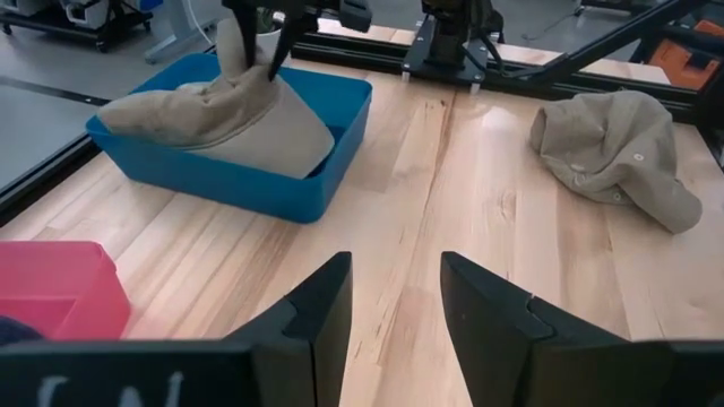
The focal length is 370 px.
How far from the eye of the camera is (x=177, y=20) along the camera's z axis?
100.12 inches

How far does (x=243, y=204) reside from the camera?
0.363 metres

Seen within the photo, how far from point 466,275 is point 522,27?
317.5 centimetres

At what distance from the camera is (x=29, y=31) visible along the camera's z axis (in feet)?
8.820

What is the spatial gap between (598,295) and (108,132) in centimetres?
48.5

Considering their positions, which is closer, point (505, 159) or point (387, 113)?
point (505, 159)

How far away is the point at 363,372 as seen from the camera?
10.54 inches

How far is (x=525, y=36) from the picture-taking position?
260.4 cm

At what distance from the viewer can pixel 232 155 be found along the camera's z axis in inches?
13.59

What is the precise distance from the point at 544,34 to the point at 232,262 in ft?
9.904

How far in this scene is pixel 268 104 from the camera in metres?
0.354

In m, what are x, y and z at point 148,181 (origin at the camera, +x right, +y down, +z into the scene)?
(-0.228, -0.027, 0.384)

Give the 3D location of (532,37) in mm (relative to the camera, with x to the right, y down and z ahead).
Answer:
(1199, -1218, 2608)

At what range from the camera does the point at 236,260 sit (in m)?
0.330

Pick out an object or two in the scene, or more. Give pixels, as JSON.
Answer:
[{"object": "bin floor", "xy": [327, 113]}]

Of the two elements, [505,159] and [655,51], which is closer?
[505,159]

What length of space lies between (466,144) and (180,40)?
278.0cm

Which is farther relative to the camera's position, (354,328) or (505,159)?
(505,159)
